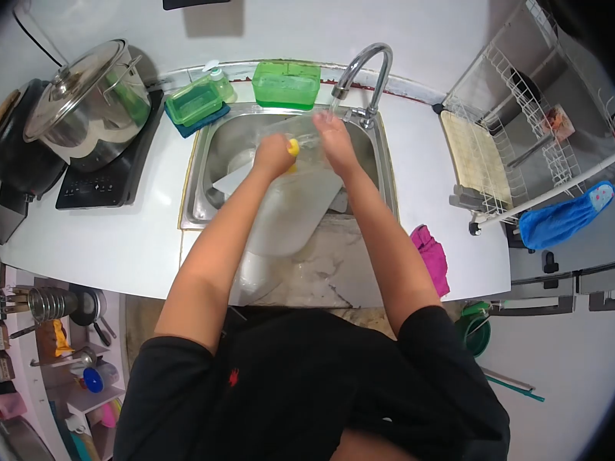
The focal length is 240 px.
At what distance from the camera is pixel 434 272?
0.443m

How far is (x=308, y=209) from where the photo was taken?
1.605 ft

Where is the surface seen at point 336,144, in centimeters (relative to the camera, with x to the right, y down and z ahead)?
(4.5, -13.1, 34.2)

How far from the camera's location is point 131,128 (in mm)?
401

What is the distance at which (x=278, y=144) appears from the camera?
1.349ft

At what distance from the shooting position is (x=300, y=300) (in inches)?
16.98

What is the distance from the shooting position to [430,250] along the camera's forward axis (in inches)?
17.77

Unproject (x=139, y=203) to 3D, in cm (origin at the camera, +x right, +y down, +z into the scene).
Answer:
(-38.1, -6.9, 43.7)

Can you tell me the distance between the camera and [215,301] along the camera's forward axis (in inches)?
10.01

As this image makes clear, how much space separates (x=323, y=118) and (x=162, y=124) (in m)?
0.440

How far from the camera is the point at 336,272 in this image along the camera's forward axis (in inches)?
17.70

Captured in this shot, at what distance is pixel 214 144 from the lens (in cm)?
52.2

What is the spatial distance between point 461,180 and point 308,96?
0.467 metres

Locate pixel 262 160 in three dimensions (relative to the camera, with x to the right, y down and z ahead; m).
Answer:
(-0.075, -0.121, 0.385)
